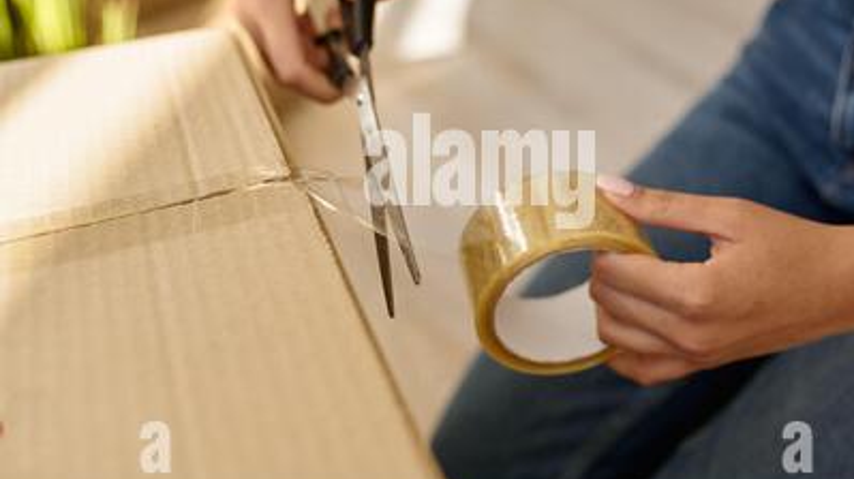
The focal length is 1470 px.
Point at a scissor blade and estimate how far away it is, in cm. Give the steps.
Location: (382, 157)
Edge pixels: (362, 60), (416, 283)
Span in the image = sqrt((416 - 362)^2 + (283 - 60)^2) = 229 px
Real span: about 11.2 cm
Depth = focal length * real span / span in the image = 1470 * 11.2 / 229 = 71.9 cm
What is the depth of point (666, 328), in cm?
74.9
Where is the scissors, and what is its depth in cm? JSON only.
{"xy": [362, 95], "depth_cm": 75.7}
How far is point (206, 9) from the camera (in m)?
0.87
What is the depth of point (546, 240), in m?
0.65
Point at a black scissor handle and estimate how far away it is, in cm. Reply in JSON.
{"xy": [360, 9], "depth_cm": 79.7}
